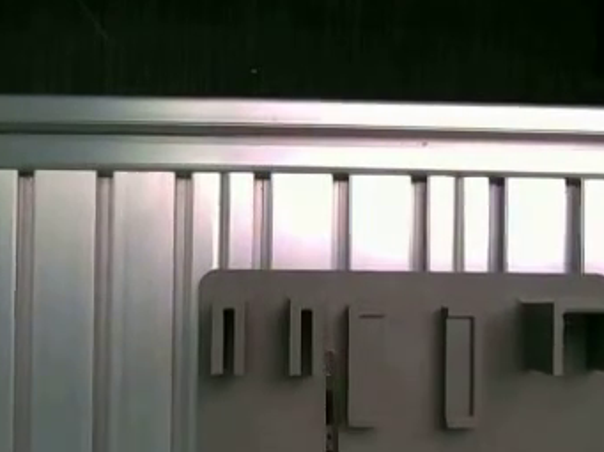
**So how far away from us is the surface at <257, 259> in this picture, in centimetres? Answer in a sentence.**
The depth of the surface at <257, 259> is 35.1 centimetres.

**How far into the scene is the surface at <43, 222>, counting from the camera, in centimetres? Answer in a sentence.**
The surface at <43, 222> lies at roughly 35.0 centimetres from the camera.

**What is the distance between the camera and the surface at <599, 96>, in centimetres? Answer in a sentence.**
In this image, the depth of the surface at <599, 96> is roughly 120.3 centimetres.

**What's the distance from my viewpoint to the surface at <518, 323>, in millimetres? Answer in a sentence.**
The depth of the surface at <518, 323> is 347 millimetres.

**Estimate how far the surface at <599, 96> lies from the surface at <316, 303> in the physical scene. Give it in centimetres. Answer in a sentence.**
The vector from the surface at <316, 303> to the surface at <599, 96> has a length of 103.8 centimetres.

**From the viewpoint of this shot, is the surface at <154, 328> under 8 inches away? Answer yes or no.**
No

